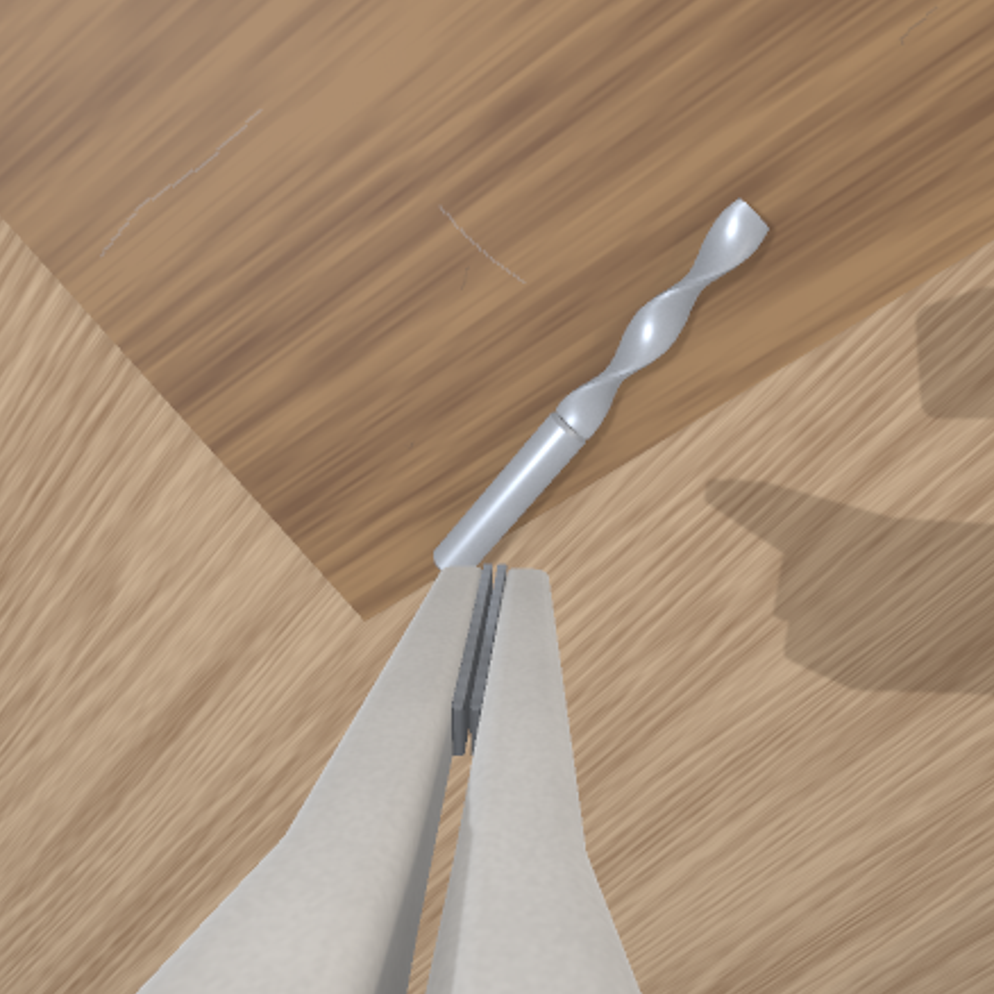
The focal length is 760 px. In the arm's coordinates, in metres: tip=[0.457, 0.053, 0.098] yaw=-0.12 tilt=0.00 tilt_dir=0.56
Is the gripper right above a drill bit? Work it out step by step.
Drill bit: at (597, 398)
Spot straight below the gripper: (529, 403)
Gap right in the picture ≈ 0.019 m
Gap up in the picture ≈ 0.004 m
Picture right, in the arm's axes = (cos(yaw), sin(yaw)) = (cos(-0.12), sin(-0.12)) = (0.993, -0.120)
Picture up, in the arm's axes = (-sin(yaw), cos(yaw)) = (0.120, 0.993)
Move = gap right × picture right + gap up × picture up = 0.019 × (0.993, -0.120) + 0.004 × (0.120, 0.993) = (0.019, 0.002) m
Target = tip + move = (0.457, 0.053) + (0.019, 0.002) = (0.476, 0.055) m
Distance to move = √(0.019² + 0.002²) = 0.019 m
Lined up (within 0.02 m)? 0.019 < 0.02, so yes
